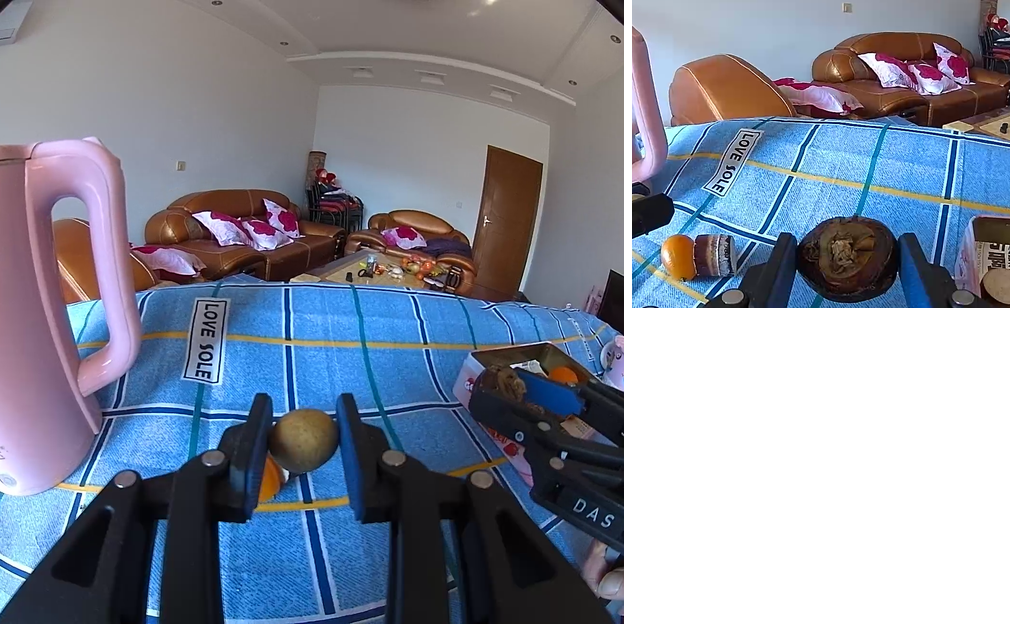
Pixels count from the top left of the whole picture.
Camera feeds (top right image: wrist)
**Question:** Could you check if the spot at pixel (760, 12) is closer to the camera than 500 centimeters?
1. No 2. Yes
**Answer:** 2

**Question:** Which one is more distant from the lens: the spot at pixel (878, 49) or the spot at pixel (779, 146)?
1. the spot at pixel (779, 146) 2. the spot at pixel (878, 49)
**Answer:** 2

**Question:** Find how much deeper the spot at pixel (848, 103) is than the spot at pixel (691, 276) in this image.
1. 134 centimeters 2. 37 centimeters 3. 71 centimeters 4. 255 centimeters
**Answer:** 1

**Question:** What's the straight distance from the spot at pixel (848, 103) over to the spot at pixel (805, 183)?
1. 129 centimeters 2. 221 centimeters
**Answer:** 1

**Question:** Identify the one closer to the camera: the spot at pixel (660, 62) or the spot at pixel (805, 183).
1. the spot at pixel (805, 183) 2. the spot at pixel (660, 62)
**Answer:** 1

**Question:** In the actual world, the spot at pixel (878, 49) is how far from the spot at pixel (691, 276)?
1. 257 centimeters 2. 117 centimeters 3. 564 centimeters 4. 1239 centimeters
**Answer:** 1

